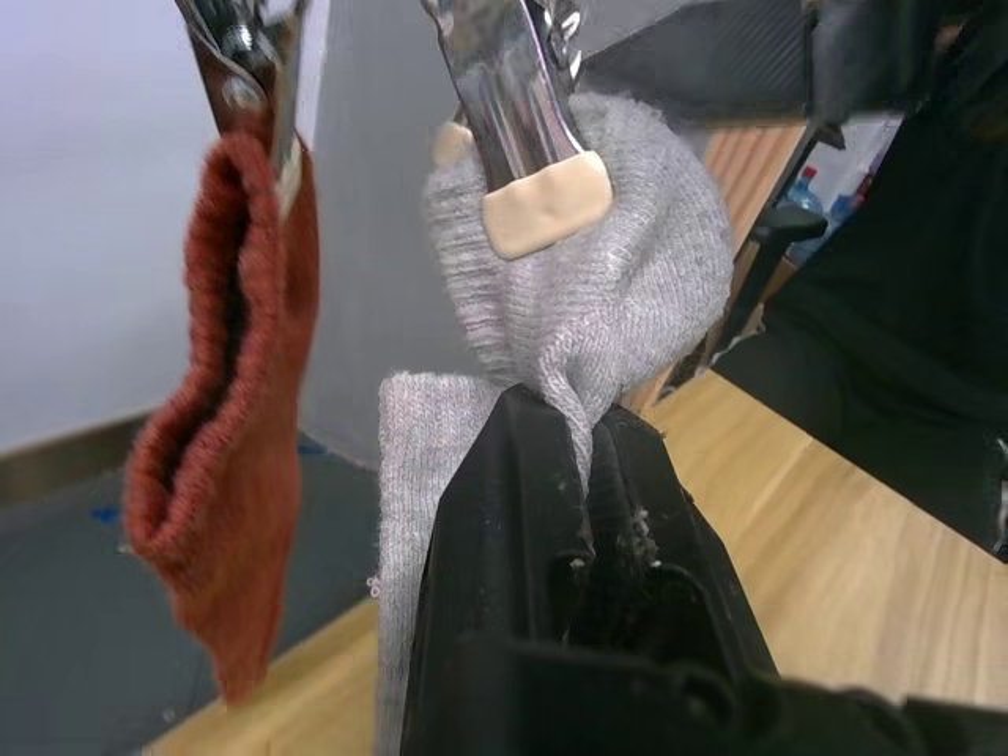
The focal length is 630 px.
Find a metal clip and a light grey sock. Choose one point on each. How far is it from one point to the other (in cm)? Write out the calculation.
Metal clip: pixel (512, 59), depth ~ 9.5 cm
Light grey sock: pixel (578, 318), depth ~ 8.6 cm
Gap in the image plane ~ 4.2 cm
Depth gap = 9.5 - 8.6 = 0.9 cm
Distance = sqrt(gap in the image plane**2 + depth gap**2) = sqrt(4.2**2 + 0.9**2) = 4.3 cm
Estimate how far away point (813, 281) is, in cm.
93.9
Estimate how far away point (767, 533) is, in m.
0.352
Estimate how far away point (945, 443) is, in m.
0.894
